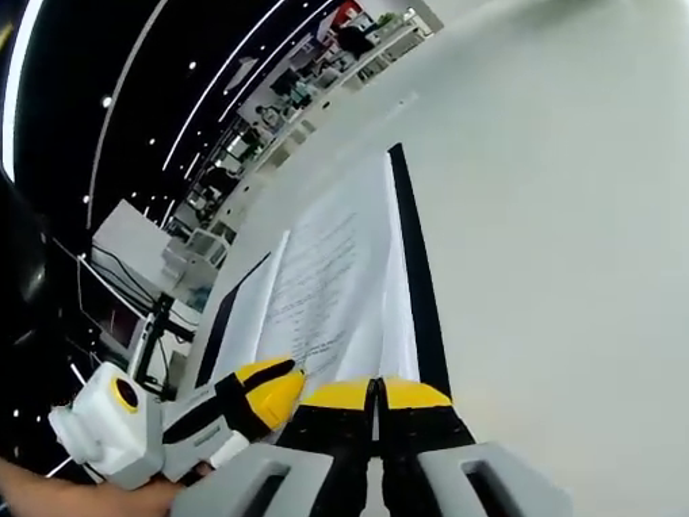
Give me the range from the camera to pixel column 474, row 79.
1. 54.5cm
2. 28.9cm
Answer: 2.
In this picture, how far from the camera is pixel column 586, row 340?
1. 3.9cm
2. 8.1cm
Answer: 2.
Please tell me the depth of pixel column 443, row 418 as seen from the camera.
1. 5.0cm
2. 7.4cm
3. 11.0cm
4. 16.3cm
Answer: 2.
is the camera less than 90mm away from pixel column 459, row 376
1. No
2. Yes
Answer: 1.
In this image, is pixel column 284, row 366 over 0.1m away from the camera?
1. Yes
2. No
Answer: 1.
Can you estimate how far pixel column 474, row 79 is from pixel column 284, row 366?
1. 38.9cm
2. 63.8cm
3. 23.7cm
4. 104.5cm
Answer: 1.
